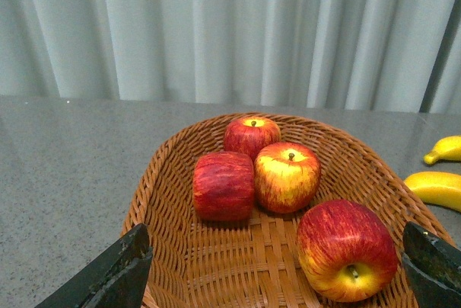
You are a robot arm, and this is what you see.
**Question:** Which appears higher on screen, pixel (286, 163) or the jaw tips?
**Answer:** Pixel (286, 163).

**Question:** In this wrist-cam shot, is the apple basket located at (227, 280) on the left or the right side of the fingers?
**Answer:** Left.

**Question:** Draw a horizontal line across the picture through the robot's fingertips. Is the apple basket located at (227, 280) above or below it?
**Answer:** Below.

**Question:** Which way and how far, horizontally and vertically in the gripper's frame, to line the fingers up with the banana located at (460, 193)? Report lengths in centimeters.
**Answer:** Right by 24.1 centimeters, down by 13.3 centimeters.

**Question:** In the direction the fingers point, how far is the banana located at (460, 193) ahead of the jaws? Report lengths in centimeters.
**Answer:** About 20.3 centimeters.

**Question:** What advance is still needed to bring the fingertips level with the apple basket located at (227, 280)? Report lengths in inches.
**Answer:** About 3.5 inches.

